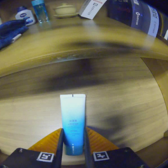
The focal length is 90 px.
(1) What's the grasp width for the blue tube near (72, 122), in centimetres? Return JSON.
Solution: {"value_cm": 3.7}
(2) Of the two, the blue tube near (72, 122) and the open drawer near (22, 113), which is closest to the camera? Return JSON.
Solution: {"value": "blue tube"}
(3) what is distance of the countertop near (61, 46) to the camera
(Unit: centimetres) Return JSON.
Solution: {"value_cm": 9.3}
